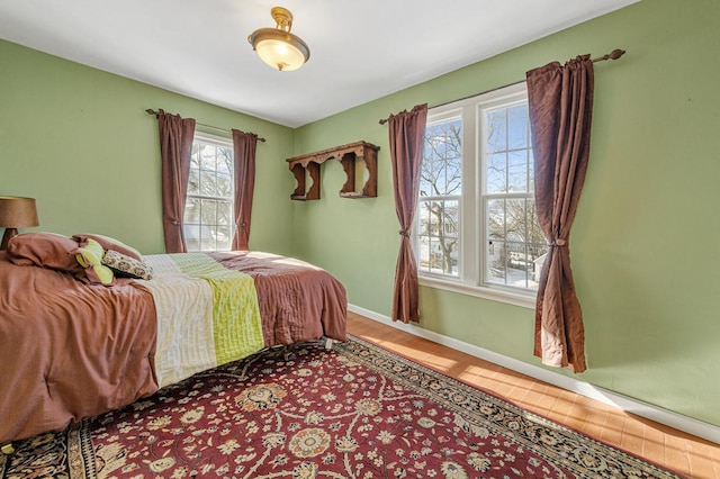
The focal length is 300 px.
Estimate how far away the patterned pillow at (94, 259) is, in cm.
175.1
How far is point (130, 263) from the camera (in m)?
1.981
